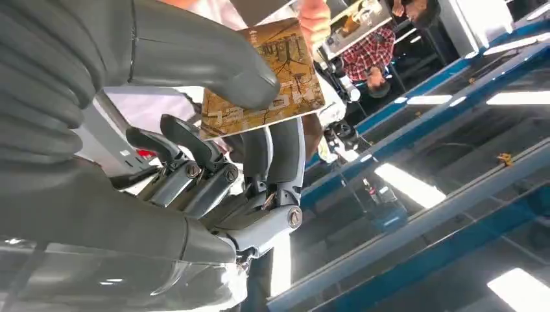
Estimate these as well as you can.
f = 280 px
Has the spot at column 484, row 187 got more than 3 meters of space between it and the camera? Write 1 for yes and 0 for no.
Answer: 0
